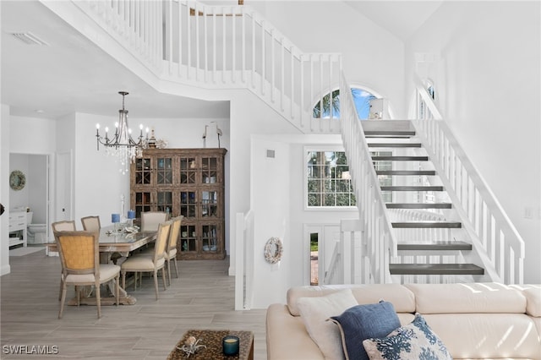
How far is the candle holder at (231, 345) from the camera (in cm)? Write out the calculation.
Opposite edges: (230, 335), (230, 356)
True size ~ 11.5 cm
Apparent size = 356 - 335 = 21 px
Focal length ~ 400 px
Distance from the camera = focal length * true size / apparent size = 400 * 11.5 / 21 = 219.0 cm
